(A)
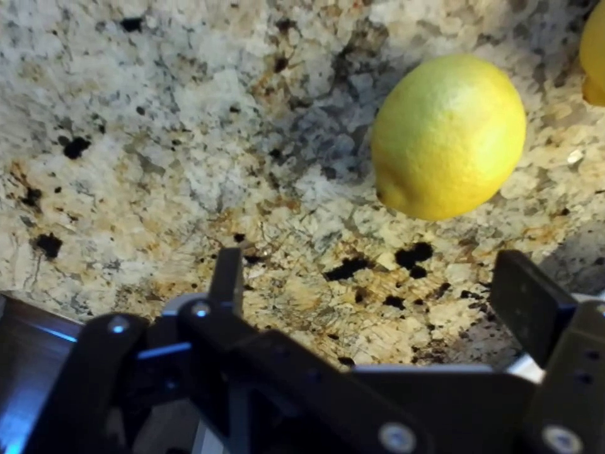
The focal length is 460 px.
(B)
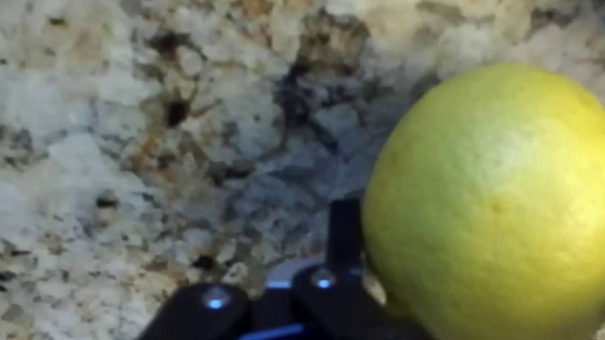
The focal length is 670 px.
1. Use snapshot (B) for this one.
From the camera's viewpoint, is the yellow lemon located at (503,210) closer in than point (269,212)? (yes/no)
Yes.
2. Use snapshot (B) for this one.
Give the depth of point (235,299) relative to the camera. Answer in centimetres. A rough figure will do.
12 centimeters.
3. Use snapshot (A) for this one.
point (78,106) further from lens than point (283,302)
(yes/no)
No.
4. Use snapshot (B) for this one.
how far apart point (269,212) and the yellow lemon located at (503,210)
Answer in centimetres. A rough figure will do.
8 centimeters.
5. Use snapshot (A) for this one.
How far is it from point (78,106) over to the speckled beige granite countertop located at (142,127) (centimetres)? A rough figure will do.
3 centimeters.
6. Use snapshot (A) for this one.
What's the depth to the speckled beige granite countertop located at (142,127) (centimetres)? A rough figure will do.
24 centimeters.
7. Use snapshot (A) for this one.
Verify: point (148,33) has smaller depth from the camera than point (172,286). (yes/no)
Yes.
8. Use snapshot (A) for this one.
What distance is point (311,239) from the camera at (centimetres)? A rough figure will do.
28 centimeters.
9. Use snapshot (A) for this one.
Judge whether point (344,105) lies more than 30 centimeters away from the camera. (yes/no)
No.
